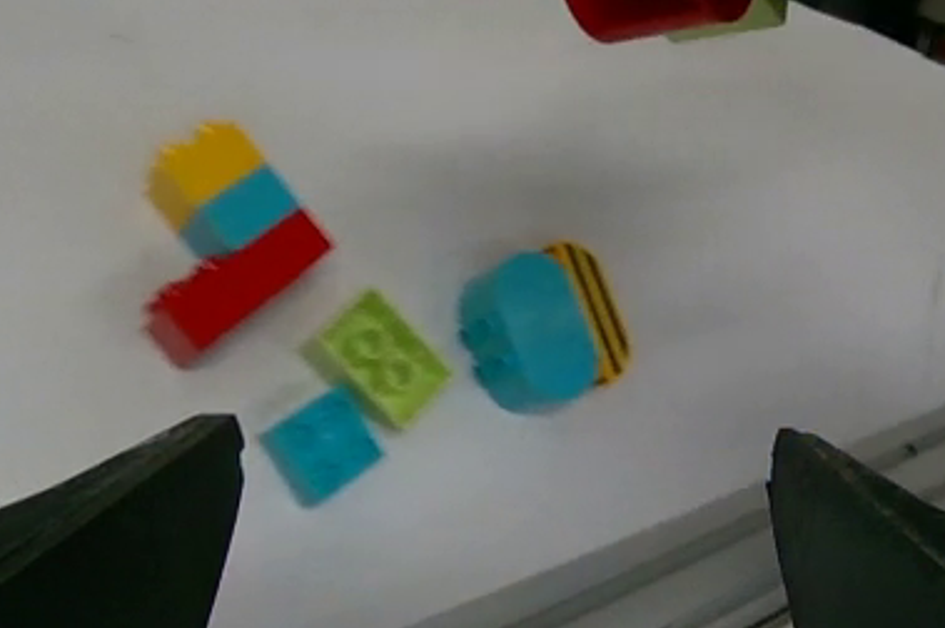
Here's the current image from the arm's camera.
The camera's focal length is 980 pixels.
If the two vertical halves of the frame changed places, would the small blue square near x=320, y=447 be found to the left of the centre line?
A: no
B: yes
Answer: A: no
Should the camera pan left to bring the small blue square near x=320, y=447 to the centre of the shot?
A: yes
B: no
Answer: A: yes
